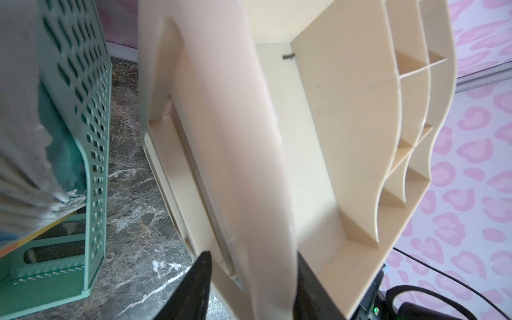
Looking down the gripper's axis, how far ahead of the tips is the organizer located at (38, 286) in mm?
43 mm.
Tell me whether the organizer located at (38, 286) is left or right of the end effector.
Left.
